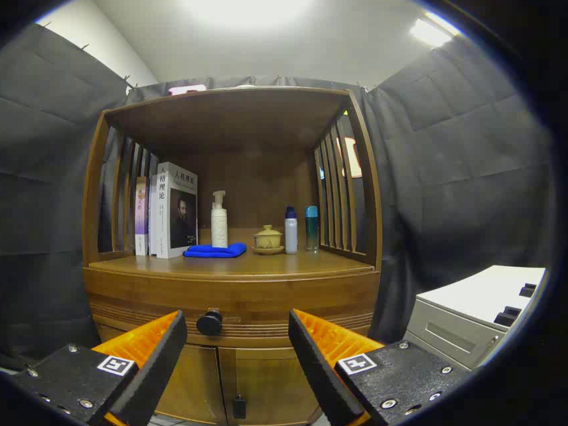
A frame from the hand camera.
What is the depth value of the yellow lidded cup at (268, 239)?
(A) 18.8 centimetres
(B) 55.0 centimetres
(C) 11.0 centimetres
(D) 32.1 centimetres

(B)

Depth reading at the white pump bottle at (219, 220)?
(A) 112.4 centimetres
(B) 451.7 centimetres
(C) 225.3 centimetres
(D) 56.1 centimetres

(D)

Please give distance of the yellow lidded cup at (268, 239) from the white pump bottle at (219, 220).
(A) 14.3 centimetres
(B) 24.7 centimetres

(A)

what is distance of the folded blue cloth at (215, 250) to the camera
(A) 29.3 centimetres
(B) 50.4 centimetres

(B)

